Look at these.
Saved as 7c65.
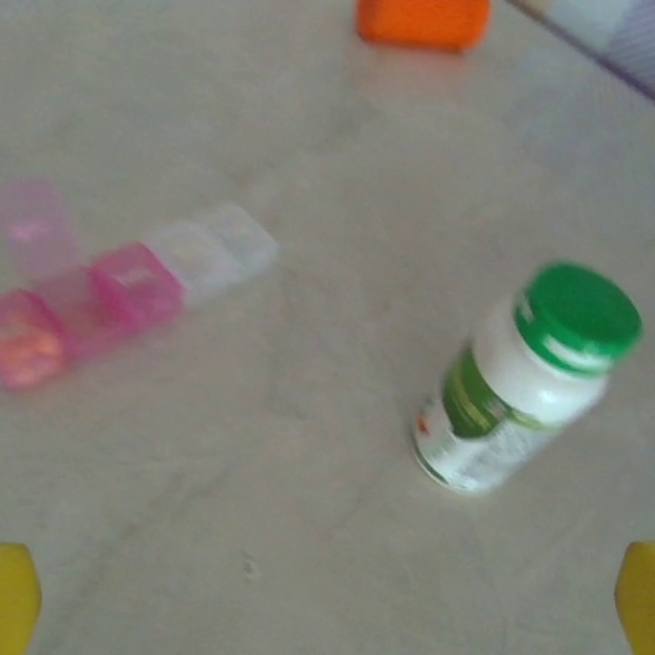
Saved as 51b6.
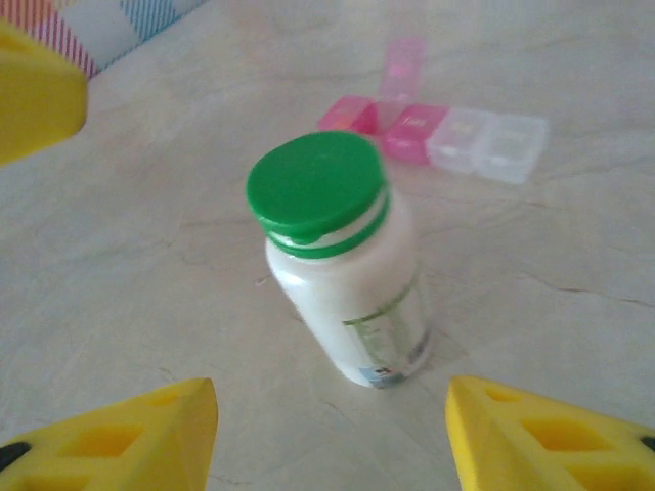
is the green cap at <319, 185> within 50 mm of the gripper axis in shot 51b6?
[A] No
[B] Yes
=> B
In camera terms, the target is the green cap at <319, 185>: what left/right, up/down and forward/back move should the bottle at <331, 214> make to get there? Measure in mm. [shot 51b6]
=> 3 mm to the left, then 9 mm up, then 7 mm forward
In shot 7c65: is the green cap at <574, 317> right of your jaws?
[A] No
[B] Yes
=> B
